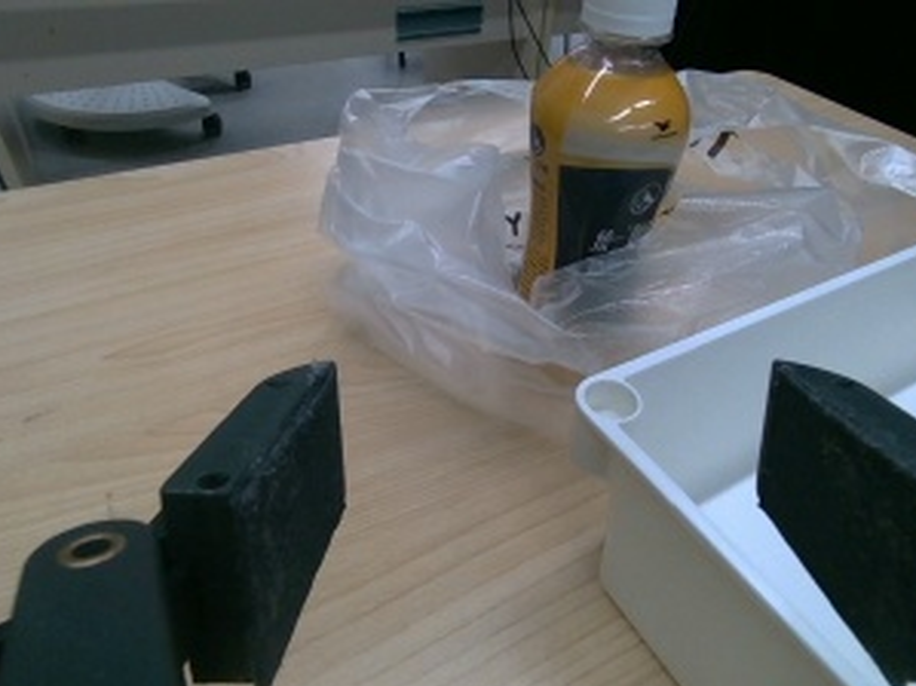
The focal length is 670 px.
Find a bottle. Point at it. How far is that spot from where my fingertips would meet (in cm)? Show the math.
Where the fingertips would meet: pixel (541, 412), depth ≈ 11.4 cm
Bottle: pixel (608, 102), depth ≈ 21.9 cm
Forward = object depth - fingertip depth = 21.9 - 11.4 = 10.5 cm
Right of the fingertips ≈ 3.1 cm
Down from the fingertips ≈ -9.5 cm
Total distance = sqrt(forward^2 + right^2 + down^2) = sqrt(10.5^2 + 3.1^2 + (-9.5)^2) = 14.5 cm
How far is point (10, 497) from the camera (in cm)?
24.3
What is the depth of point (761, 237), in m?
0.23
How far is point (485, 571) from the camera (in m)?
0.23
